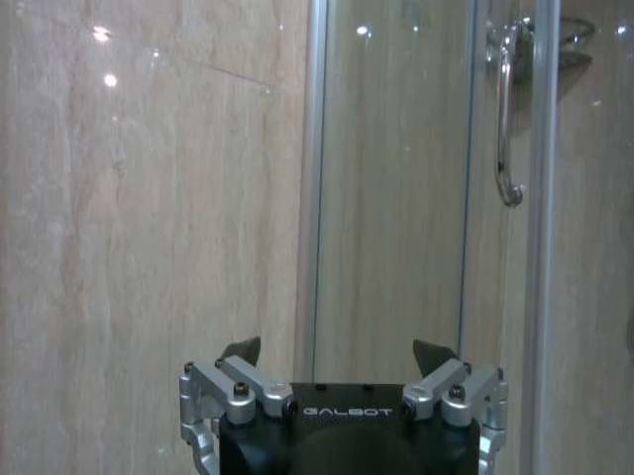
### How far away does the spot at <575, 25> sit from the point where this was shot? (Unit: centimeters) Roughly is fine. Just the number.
94

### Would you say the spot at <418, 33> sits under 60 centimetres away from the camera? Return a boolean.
True

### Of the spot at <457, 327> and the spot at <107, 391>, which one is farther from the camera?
spot at <107, 391>

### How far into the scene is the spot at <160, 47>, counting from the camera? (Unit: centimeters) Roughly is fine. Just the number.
53

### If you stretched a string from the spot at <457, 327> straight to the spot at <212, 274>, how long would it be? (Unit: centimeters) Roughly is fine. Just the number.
42

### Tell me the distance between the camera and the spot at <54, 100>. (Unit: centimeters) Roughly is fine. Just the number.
47

